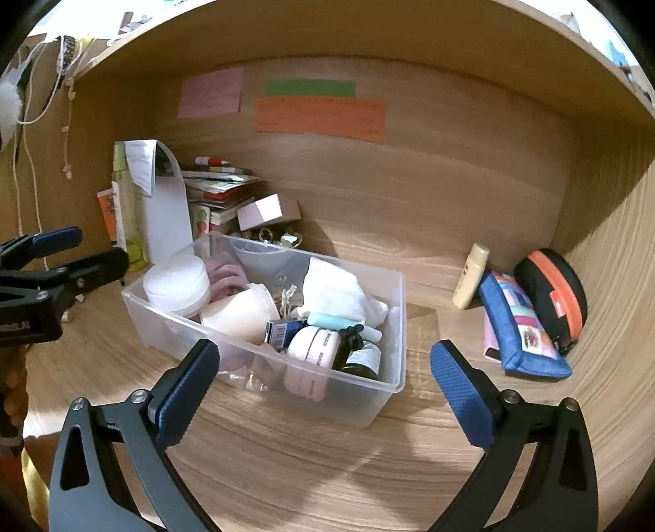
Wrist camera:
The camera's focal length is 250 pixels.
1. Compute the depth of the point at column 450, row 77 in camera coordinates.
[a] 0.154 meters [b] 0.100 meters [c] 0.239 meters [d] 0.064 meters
[c]
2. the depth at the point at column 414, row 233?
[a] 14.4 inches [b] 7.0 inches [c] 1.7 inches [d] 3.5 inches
[a]
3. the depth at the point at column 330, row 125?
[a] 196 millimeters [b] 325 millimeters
[b]
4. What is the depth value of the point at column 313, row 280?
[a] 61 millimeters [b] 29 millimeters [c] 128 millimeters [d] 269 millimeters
[d]
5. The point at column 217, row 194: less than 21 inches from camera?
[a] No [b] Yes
[b]
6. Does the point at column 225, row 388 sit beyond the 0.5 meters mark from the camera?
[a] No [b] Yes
[a]
